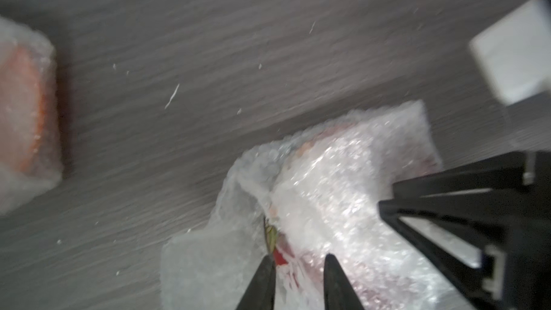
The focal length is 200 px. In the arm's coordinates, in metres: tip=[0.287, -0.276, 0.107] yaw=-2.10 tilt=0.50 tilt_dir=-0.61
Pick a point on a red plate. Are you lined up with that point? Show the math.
Red plate: at (280, 258)
Where the gripper would land: (288, 229)
Offset right in the image ≈ -0.006 m
Offset up in the image ≈ -0.021 m
Image right, in the arm's axes = (cos(yaw), sin(yaw)) = (cos(-2.10), sin(-2.10)) = (-0.505, -0.863)
Image up, in the arm's axes = (-sin(yaw), cos(yaw)) = (0.863, -0.505)
Move = offset right × image right + offset up × image up = -0.006 × (-0.505, -0.863) + (-0.021) × (0.863, -0.505) = (-0.015, 0.016) m
New position = tip + move = (0.287, -0.276) + (-0.015, 0.016) = (0.272, -0.260) m
Length of the move = √((-0.015)² + 0.016²) = 0.022 m
Lined up (within 0.02 m)? 0.022 ≥ 0.02, so no
